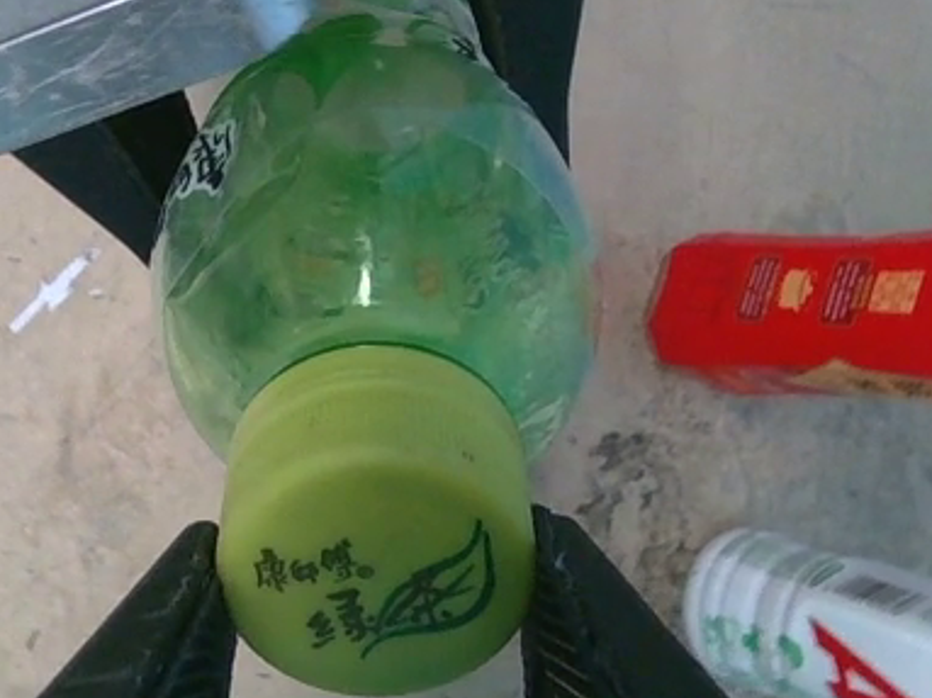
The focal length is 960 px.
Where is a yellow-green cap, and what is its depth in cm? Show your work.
Location: (378, 553)
Edge pixels: (375, 346), (375, 696)
Apparent size = 696 - 346 = 350 px
True size ≈ 3.4 cm
Distance from the camera = focal length * true size / apparent size = 960 * 3.4 / 350 = 9.3 cm
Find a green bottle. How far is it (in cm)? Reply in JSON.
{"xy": [390, 251], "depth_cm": 10.4}
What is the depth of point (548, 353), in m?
0.117
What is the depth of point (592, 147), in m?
0.408
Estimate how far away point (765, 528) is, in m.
0.444
